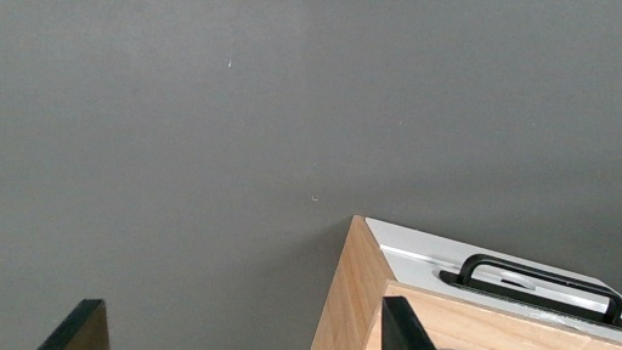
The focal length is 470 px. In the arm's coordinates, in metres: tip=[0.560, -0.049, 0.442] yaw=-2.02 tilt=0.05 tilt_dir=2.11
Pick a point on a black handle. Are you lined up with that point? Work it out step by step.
Black handle: at (479, 260)
Going straight down, the gripper lands at: (278, 153)
Gap right in the image ~ 0.199 m
Gap up in the image ~ -0.088 m
Image right, in the arm's axes = (cos(yaw), sin(yaw)) = (cos(-2.02), sin(-2.02)) = (-0.434, -0.901)
Image up, in the arm's axes = (-sin(yaw), cos(yaw)) = (0.901, -0.434)
Move = gap right * image right + gap up * image up = 0.199 * (-0.434, -0.901) + (-0.088) * (0.901, -0.434) = (-0.166, -0.141) m
Goal = tip + move = (0.560, -0.049) + (-0.166, -0.141) = (0.394, -0.190) m
Length of the move = sqrt((-0.166)**2 + (-0.141)**2) = 0.218 m
Lined up (within 0.02 m)? 0.218 >= 0.02, so no
